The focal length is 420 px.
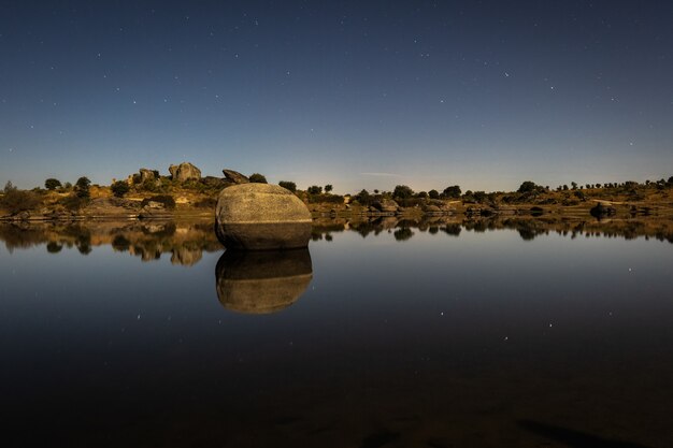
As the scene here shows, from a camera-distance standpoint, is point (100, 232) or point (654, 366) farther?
point (100, 232)

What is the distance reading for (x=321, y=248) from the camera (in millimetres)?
20422

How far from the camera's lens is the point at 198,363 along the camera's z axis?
5.59 meters

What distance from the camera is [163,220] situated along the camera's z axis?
185ft

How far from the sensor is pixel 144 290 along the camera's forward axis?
10734 millimetres

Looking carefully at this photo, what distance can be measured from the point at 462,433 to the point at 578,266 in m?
12.3

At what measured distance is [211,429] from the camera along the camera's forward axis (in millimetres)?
3902

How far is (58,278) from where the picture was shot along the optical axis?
12.8 meters

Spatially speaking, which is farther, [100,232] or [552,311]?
[100,232]

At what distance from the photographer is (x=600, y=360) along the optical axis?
5.53 metres

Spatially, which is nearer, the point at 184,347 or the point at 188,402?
the point at 188,402

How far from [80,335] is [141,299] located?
2792 millimetres

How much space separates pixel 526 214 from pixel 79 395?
259 ft

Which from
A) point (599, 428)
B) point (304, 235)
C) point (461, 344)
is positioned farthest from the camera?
point (304, 235)

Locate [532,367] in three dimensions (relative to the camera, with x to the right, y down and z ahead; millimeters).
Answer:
(2464, 1809, 5289)

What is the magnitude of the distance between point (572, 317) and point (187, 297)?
805cm

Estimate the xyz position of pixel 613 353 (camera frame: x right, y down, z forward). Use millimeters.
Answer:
(3790, 1781, 5766)

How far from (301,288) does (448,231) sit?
78.7 feet

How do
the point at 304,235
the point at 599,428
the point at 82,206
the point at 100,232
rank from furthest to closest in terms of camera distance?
the point at 82,206
the point at 100,232
the point at 304,235
the point at 599,428

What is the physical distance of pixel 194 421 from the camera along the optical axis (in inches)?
159

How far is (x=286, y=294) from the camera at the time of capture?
31.8 ft

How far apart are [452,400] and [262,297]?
578 cm

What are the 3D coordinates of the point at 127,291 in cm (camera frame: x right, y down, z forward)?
(-530, 172, 1067)
